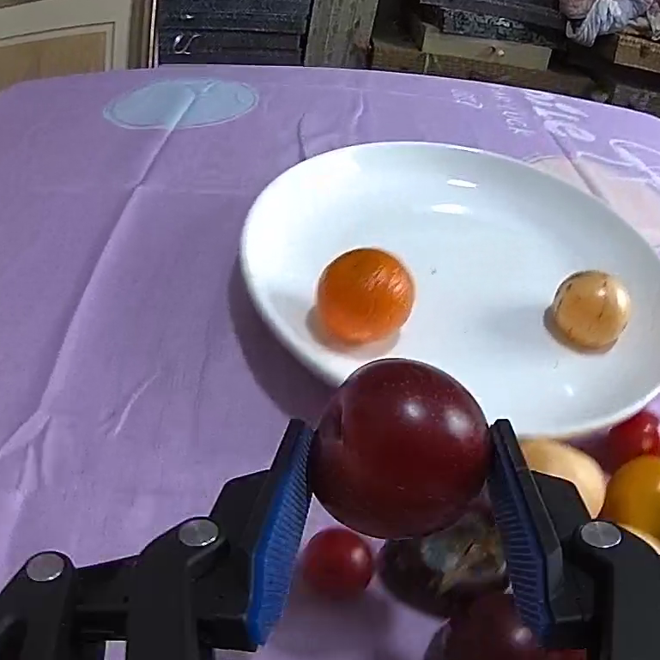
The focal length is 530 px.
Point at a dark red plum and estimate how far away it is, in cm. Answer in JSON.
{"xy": [400, 460], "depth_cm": 9.7}
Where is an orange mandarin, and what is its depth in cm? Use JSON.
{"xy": [366, 293], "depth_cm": 23.9}
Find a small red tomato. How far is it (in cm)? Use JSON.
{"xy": [337, 561], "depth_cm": 16.1}
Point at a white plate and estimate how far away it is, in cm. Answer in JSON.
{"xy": [469, 196], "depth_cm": 38.2}
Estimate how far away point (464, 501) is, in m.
0.103
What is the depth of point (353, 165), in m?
0.358
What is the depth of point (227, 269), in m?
0.301
